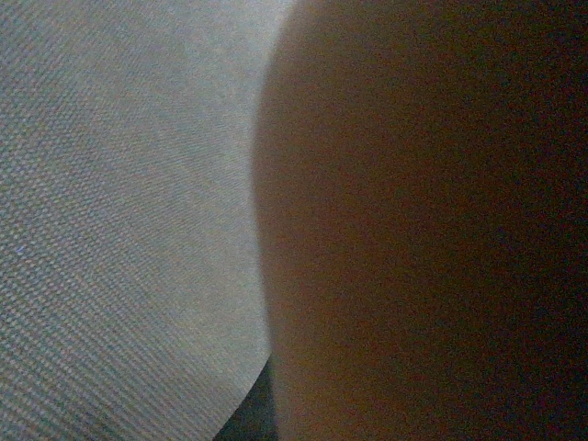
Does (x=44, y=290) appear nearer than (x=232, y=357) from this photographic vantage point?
Yes

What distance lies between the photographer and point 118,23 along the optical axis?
0.518ft

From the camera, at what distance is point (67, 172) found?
0.117 m

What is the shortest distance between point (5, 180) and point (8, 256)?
0.82 inches

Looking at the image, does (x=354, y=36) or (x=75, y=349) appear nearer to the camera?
(x=354, y=36)

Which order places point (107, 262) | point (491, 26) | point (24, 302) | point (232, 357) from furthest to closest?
point (232, 357) > point (107, 262) > point (24, 302) > point (491, 26)

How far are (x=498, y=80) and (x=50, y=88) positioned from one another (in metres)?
0.132

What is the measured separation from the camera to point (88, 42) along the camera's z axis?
14.0cm

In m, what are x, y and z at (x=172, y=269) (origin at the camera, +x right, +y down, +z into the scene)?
(-0.052, 0.016, 0.149)

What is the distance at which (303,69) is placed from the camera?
0.279ft

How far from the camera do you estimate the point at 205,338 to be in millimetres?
150

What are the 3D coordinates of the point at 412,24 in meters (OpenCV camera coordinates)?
(0.013, -0.025, 0.045)

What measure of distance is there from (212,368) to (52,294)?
64mm

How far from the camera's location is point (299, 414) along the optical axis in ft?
0.199

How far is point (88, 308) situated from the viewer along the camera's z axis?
11.6 centimetres

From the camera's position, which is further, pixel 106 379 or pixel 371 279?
pixel 106 379

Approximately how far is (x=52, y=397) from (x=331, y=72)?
11.4 cm

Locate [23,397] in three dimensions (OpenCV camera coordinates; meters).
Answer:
(-0.075, 0.045, 0.099)

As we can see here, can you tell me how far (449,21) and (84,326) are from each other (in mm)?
123

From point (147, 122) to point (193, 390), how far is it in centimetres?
11.3

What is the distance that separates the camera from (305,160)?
0.198ft

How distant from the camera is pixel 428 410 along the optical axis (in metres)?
0.044

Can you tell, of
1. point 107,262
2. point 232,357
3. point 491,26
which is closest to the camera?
point 491,26
